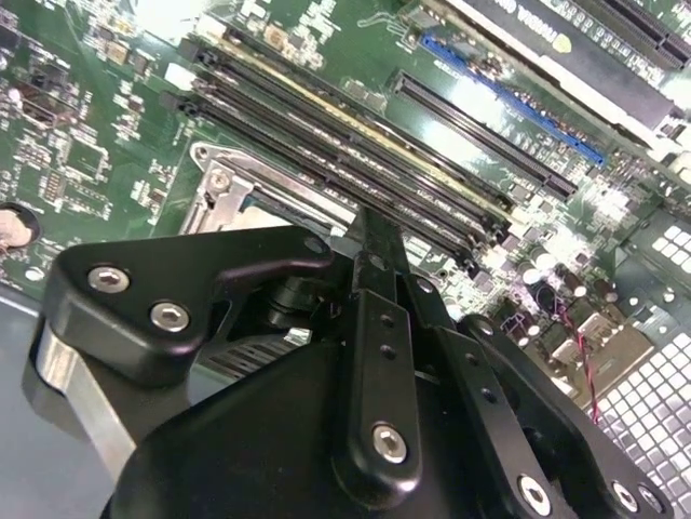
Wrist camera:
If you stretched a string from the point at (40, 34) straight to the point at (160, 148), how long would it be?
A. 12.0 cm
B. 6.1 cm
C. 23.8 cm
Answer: B
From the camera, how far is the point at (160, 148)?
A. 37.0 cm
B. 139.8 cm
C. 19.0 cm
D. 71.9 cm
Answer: C
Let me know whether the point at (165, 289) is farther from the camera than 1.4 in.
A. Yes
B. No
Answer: A
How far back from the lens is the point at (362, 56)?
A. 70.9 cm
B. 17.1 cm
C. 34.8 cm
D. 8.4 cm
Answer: B
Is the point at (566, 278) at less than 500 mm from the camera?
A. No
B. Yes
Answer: B
